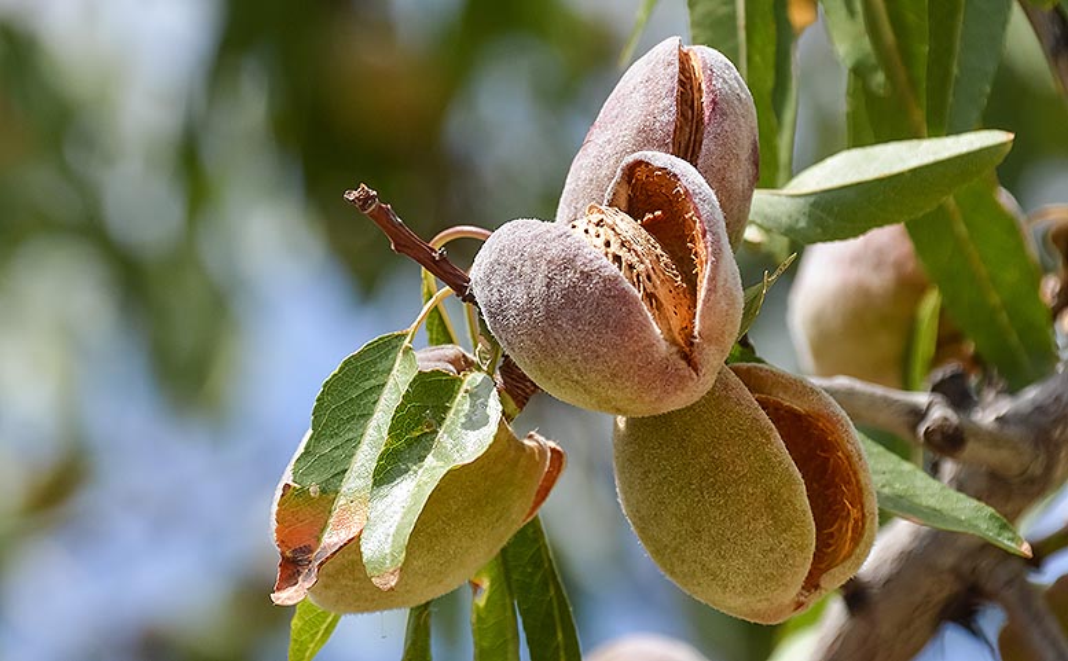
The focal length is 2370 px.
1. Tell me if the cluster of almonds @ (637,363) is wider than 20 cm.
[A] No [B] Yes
A
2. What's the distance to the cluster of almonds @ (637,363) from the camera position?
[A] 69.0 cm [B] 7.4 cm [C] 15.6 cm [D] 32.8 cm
D
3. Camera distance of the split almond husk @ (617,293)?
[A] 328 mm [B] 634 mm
A
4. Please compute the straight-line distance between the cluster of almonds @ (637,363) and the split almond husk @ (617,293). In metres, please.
0.010 m
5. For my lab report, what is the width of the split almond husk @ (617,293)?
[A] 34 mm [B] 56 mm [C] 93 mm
A
